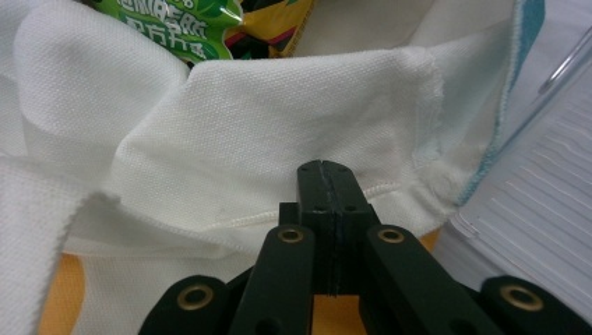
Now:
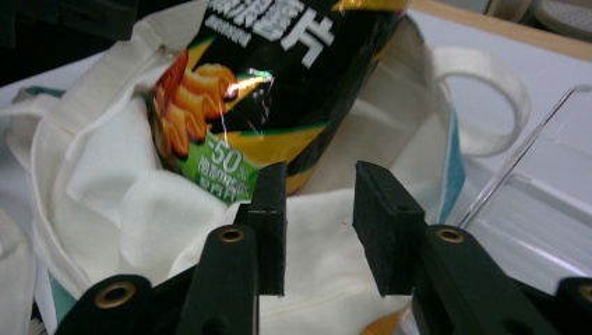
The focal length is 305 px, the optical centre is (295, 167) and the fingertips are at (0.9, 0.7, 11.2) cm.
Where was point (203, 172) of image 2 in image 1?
[126, 7]
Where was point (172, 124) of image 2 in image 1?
out of view
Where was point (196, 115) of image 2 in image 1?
out of view
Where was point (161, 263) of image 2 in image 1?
[97, 148]
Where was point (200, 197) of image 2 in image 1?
[138, 47]
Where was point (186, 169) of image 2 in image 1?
[103, 6]
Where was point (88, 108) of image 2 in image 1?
out of view
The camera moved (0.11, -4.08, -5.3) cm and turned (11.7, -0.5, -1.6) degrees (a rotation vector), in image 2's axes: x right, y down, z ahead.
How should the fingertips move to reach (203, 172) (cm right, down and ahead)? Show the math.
Same point in image 1: (126, 7)
Lens distortion: small
Corrected for the turn = (126, 7) rotated by (-11.7, 0.5, 1.6) degrees = (146, 76)
Parallax in y = 76 − 172 = -96 px
Pixels from centre = 76 − 167 = -91 px
Depth = (focal length × move down − pixels from centre × move ahead) ÷ parallax = (305 × (-4.08) − (-91) × (-5.3)) ÷ (-96) = (-1244.4 − 482.3) ÷ (-96) = -1726.7 ÷ (-96) = 18.0 cm
Right of the camera = (x − centre x) × depth ÷ focal length = (203 − 295) × 18.0 ÷ 305 = -5.4 cm
Down from the camera = (y − centre y) × depth ÷ focal length = (172 − 167) × 18.0 ÷ 305 = 0.3 cm
From the fingertips = (right, down, depth) − fingertips = (-5.4, 0.3, 18.0) − (0.9, 0.7, 11.2) = (-6.3, -0.4, 6.8) cm
Between the fingers? no
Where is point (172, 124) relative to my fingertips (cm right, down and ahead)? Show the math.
Same point in image 1: out of view, so can't triangulate
Depth by eye ≈ 17.7 cm
Right of the camera = (x − centre x) × depth ÷ focal length = (172 − 295) × 17.7 ÷ 305 = -7.1 cm
Down from the camera = (y − centre y) × depth ÷ focal length = (124 − 167) × 17.7 ÷ 305 = -2.5 cm
From the fingertips = (right, down, depth) − fingertips = (-7.1, -2.5, 17.7) − (0.9, 0.7, 11.2) = (-8.0, -3.2, 6.5) cm
Between the fingers? no
